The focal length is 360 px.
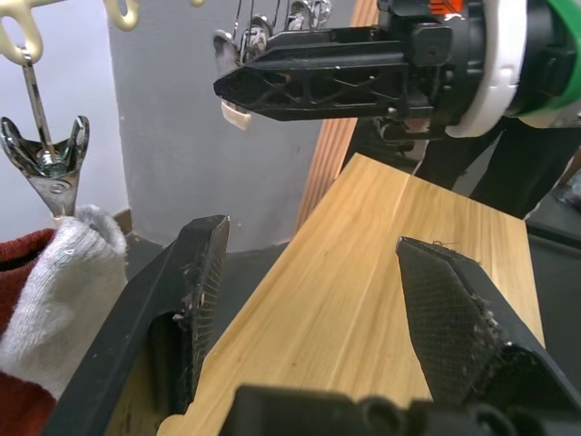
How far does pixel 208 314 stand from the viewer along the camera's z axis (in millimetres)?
74

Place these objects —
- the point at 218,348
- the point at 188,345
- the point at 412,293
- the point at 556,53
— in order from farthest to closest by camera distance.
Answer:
the point at 218,348 → the point at 556,53 → the point at 412,293 → the point at 188,345

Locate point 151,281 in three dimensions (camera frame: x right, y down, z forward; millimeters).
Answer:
(-26, 12, 67)

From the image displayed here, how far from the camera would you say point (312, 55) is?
0.134 meters

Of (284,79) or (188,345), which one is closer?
(188,345)

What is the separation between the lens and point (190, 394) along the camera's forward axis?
0.226 feet

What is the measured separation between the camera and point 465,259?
0.268ft

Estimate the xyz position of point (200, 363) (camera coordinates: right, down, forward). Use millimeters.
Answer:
(-18, 30, 72)

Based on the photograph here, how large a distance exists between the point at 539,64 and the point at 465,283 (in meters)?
0.116

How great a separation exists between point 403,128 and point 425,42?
0.042 meters

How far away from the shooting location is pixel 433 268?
0.084 meters

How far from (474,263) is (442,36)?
90 millimetres

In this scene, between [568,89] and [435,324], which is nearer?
[435,324]

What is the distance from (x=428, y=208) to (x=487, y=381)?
0.530 m

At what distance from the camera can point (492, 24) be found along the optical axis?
131mm

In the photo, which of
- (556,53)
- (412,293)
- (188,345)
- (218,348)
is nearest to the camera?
(188,345)

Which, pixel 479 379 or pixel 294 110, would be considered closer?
pixel 479 379

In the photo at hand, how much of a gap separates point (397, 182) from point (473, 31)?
491 mm

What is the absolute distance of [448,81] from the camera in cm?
13.9

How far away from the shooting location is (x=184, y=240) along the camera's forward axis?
3.07 inches

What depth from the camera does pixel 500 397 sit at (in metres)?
0.063

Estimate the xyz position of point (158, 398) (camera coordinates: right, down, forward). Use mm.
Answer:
(-24, 33, 64)
